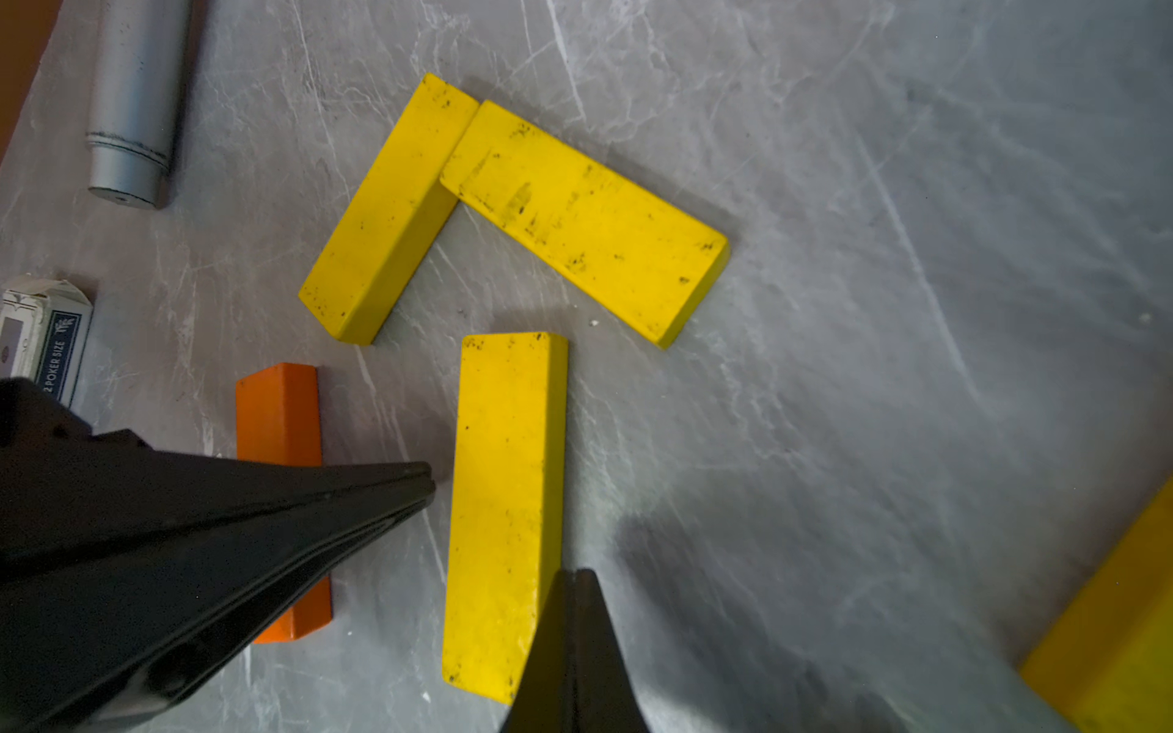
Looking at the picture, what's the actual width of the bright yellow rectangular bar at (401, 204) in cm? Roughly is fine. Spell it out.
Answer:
Three centimetres.
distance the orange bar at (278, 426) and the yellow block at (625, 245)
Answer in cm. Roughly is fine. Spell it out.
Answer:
Fourteen centimetres.
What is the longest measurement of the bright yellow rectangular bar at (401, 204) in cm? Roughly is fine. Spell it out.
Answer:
Nine centimetres.
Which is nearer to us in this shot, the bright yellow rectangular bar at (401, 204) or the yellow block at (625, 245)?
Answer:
The yellow block.
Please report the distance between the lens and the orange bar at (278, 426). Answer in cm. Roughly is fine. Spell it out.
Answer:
Fifteen centimetres.
